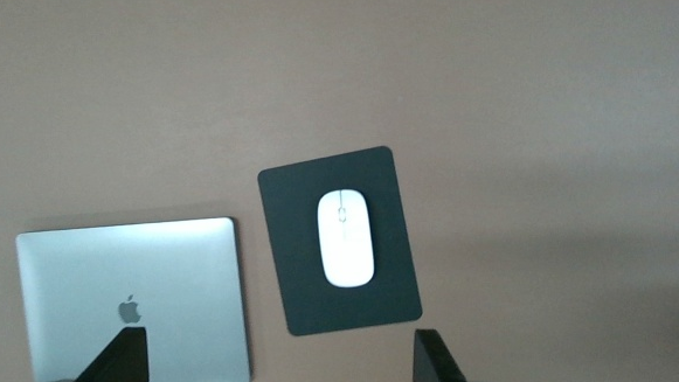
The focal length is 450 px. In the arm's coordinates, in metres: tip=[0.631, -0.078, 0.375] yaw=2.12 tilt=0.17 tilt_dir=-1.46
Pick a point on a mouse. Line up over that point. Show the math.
Mouse: pixel (345, 237)
Spot straight below the gripper: (348, 230)
Error right in the picture: about -0.004 m
Error up in the picture: about -0.008 m
Picture right, in the arm's axes = (cos(yaw), sin(yaw)) = (cos(2.12), sin(2.12)) = (-0.522, 0.853)
Picture up, in the arm's axes = (-sin(yaw), cos(yaw)) = (-0.853, -0.522)
Move = error right * picture right + error up * picture up = -0.004 * (-0.522, 0.853) + (-0.008) * (-0.853, -0.522) = (0.009, 0.001) m
Goal = tip + move = (0.631, -0.078) + (0.009, 0.001) = (0.640, -0.077) m
Length of the move = sqrt(0.009^2 + 0.001^2) = 0.009 m
Lined up already (within 0.02 m)? 0.009 < 0.02, so yes
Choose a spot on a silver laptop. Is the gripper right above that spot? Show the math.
Silver laptop: pixel (166, 278)
Spot straight below the gripper: (348, 230)
Error right in the picture: about -0.230 m
Error up in the picture: about -0.063 m
Picture right, in the arm's axes = (cos(yaw), sin(yaw)) = (cos(2.12), sin(2.12)) = (-0.522, 0.853)
Picture up, in the arm's axes = (-sin(yaw), cos(yaw)) = (-0.853, -0.522)
Move = error right * picture right + error up * picture up = -0.230 * (-0.522, 0.853) + (-0.063) * (-0.853, -0.522) = (0.174, -0.163) m
Goal = tip + move = (0.631, -0.078) + (0.174, -0.163) = (0.805, -0.241) m
Length of the move = sqrt(0.174^2 + (-0.163)^2) = 0.238 m
Lined up (within 0.02 m)? 0.238 >= 0.02, so no
